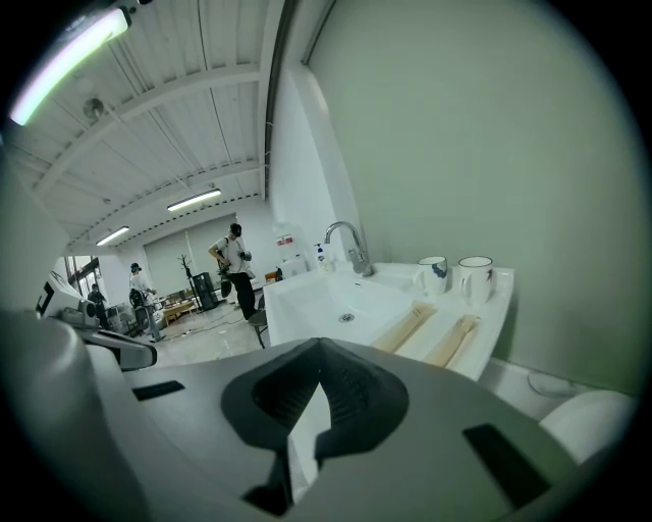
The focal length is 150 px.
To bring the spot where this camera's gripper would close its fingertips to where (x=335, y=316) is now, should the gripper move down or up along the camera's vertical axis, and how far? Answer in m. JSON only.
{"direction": "down", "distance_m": 0.187}

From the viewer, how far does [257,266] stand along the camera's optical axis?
3.907 meters

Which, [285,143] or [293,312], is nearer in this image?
[293,312]

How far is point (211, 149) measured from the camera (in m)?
1.772

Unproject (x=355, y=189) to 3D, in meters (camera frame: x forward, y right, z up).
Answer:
(0.878, 0.188, 0.452)

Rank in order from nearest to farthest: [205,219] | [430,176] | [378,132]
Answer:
[430,176] < [378,132] < [205,219]

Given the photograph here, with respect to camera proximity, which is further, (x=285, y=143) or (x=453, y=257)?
(x=285, y=143)

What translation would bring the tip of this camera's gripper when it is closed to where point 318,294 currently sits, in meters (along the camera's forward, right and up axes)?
(0.779, -0.027, -0.127)

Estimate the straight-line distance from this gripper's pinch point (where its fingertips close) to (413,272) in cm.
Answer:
49.1

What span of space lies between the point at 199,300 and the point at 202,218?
88.66 inches

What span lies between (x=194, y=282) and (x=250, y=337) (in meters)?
3.017

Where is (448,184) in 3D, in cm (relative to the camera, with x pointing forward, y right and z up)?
(40.4, 42.1, 26.8)

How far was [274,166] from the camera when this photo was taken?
2172mm

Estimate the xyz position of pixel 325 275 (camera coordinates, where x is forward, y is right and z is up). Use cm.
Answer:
(93.7, 0.8, -7.7)

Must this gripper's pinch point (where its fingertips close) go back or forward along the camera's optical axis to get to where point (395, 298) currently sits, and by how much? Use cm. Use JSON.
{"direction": "forward", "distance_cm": 35.5}

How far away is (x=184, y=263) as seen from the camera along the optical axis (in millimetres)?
3382

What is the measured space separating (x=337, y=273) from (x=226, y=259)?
2.121 m

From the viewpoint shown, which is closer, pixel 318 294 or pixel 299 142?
pixel 318 294

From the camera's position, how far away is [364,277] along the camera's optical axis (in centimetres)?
65.2

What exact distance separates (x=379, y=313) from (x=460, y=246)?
379mm

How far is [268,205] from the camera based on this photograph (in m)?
3.903

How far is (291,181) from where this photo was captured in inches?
60.03

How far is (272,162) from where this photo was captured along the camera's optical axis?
2265mm

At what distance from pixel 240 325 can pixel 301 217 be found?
6.664 ft

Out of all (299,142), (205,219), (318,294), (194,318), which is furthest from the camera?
(205,219)

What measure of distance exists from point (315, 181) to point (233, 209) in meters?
3.661

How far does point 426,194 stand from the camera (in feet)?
1.625
